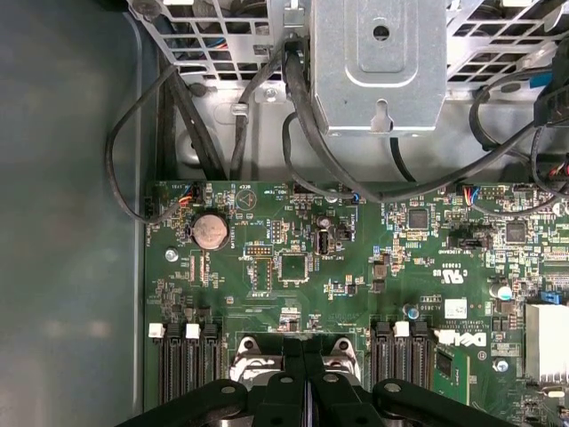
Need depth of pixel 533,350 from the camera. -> Pixel 533,350 sits about 198 millimetres away.
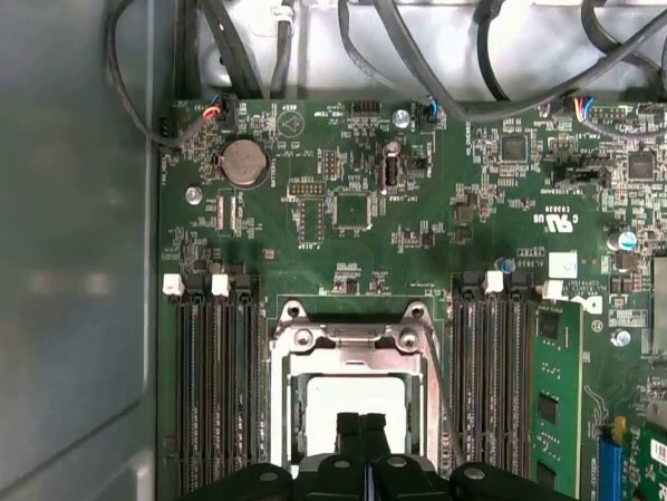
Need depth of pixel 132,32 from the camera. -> Pixel 132,32 sits about 182 millimetres away.
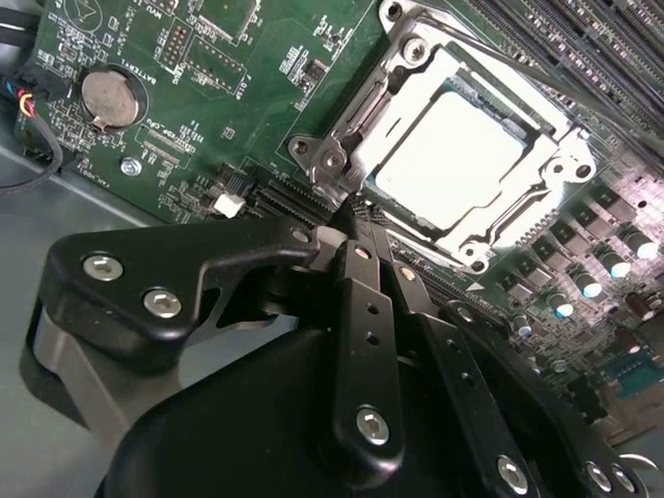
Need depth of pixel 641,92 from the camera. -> Pixel 641,92 sits about 141 millimetres away.
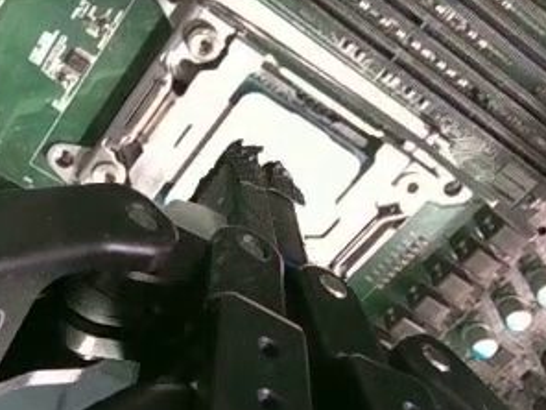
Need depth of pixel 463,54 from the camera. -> Pixel 463,54 sits about 191 millimetres away.
